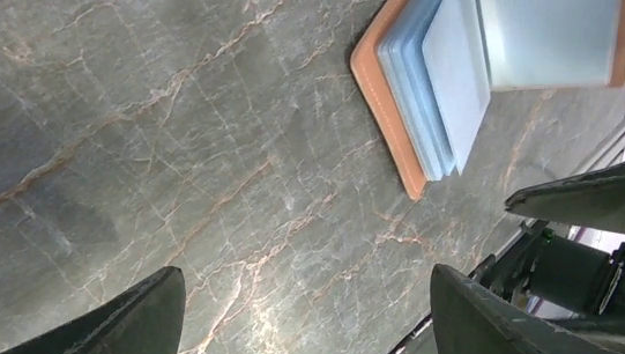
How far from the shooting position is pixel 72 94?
135 mm

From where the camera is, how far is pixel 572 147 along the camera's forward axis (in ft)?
1.637

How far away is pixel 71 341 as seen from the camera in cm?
8.7

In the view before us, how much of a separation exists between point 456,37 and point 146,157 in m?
0.154

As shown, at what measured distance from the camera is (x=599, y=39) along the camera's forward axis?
0.237 metres

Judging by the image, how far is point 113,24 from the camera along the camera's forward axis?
13.9 centimetres

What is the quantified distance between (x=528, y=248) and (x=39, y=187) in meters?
0.424

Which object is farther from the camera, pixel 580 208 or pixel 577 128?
pixel 577 128

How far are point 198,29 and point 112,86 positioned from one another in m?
0.033

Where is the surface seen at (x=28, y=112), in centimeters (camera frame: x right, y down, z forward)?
(-7.3, -1.6, 12.8)

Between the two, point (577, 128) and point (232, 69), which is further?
point (577, 128)

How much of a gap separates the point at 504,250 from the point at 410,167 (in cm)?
22.3

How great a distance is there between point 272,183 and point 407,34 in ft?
0.267

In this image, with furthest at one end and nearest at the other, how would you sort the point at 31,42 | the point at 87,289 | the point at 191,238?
the point at 191,238 → the point at 87,289 → the point at 31,42

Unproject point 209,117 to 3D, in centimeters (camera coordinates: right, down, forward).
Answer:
(-3.5, -2.0, 17.0)

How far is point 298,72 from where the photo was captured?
0.194 m

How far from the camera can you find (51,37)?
5.05 inches

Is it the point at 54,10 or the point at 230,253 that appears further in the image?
the point at 230,253

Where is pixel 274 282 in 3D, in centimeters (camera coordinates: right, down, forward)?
(-1.7, 4.7, 21.9)

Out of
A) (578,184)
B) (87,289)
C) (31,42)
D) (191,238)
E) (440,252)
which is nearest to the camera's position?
(31,42)

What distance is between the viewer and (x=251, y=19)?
172mm

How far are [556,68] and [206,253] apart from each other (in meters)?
0.200

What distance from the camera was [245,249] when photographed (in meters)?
0.200
